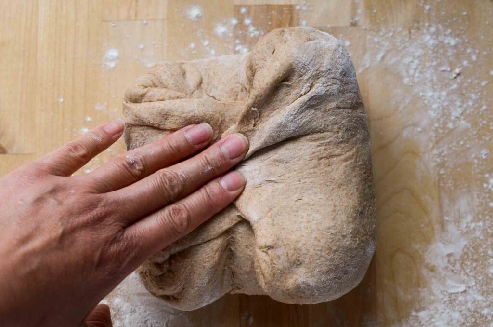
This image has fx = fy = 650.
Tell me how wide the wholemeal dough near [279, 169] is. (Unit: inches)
5.6 inches

